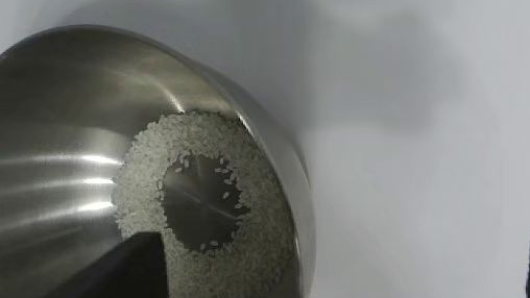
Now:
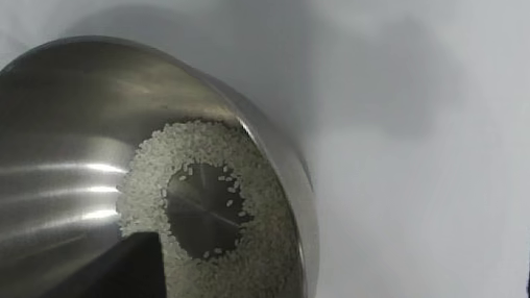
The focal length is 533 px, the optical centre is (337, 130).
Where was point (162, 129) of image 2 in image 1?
[157, 121]
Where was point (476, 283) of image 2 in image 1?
[472, 275]
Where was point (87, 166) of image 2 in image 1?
[82, 157]
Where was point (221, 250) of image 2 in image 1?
[218, 242]
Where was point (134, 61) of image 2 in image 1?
[129, 52]
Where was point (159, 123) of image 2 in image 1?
[154, 114]
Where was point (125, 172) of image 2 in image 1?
[121, 164]
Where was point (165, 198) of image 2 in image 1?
[161, 190]
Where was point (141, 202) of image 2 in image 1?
[137, 194]
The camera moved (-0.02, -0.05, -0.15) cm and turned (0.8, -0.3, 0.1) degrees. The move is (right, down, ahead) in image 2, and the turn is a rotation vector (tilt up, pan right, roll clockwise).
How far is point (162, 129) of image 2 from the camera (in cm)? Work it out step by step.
Same point in image 1: (157, 121)
Lens distortion: small
Without the rotation = (157, 121) rotated by (-0.8, 0.3, -0.1) degrees = (160, 129)
Parallax in x = 160 - 162 = -2 px, too small to triangulate
Estimated depth ≈ 33.3 cm
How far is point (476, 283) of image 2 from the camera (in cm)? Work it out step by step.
Same point in image 1: (472, 275)
Lens distortion: small
Without the rotation = (472, 275) rotated by (-0.8, 0.3, -0.1) degrees = (476, 283)
Parallax in x = 476 - 476 = 0 px, too small to triangulate
Estimated depth ≈ 28.7 cm
